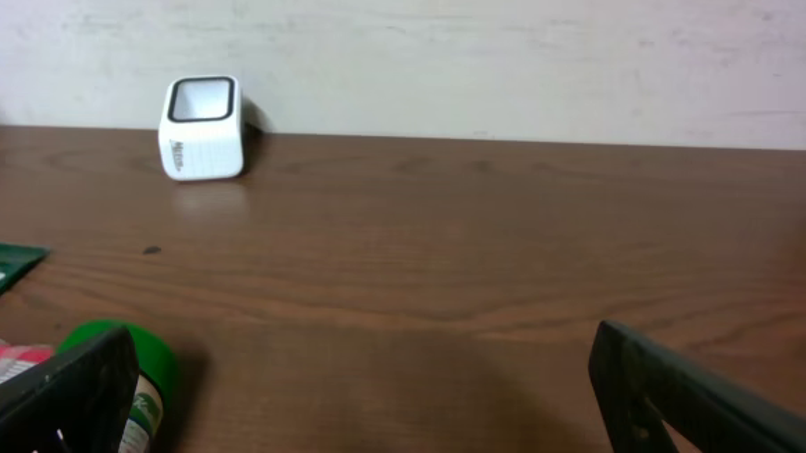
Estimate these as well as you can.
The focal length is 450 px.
Question: What advance is still needed to bring the fingertips level with the green-lidded jar at column 159, row 368?
[a] 26 mm
[b] 106 mm
[c] 52 mm
[d] 13 mm
Answer: [b]

Question: Which way and how far, horizontally and vertically, to line the fingers up with the green-lidded jar at column 159, row 368?
[a] left 105 mm, up 108 mm
[b] right 105 mm, up 108 mm
[c] right 105 mm, down 108 mm
[d] left 105 mm, down 108 mm
Answer: [d]

